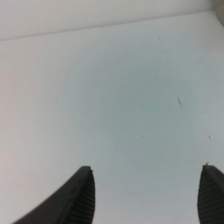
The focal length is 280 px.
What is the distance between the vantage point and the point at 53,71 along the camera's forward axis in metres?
0.464

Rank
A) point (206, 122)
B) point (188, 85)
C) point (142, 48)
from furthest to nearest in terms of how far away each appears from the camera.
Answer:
point (142, 48)
point (188, 85)
point (206, 122)

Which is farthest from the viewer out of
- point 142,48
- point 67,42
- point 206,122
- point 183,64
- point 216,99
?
point 67,42

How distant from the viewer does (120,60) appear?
1.507 feet

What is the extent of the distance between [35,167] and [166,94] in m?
0.189

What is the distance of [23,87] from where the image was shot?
0.443 m

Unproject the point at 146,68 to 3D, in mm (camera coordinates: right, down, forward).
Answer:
(54, -67, 430)

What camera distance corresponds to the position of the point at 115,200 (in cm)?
27.4

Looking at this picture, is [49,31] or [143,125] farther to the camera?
[49,31]

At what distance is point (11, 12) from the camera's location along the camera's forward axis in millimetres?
545

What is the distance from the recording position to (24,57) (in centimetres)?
51.0

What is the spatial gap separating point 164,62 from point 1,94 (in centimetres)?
25.1

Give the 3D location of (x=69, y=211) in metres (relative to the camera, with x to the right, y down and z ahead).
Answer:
(-0.012, 0.029, 0.083)

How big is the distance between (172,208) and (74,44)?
361 millimetres

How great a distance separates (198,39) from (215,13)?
0.349ft

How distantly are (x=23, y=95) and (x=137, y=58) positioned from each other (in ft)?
0.603

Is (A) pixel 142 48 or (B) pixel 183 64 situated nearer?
(B) pixel 183 64

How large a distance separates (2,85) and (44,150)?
0.557ft

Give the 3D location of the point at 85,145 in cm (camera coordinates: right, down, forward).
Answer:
(-3.1, 3.9, 33.4)

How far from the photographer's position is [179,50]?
454mm

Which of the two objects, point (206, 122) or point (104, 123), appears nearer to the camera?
point (206, 122)

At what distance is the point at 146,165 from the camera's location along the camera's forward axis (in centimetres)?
29.8

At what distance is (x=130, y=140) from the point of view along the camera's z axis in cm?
32.7
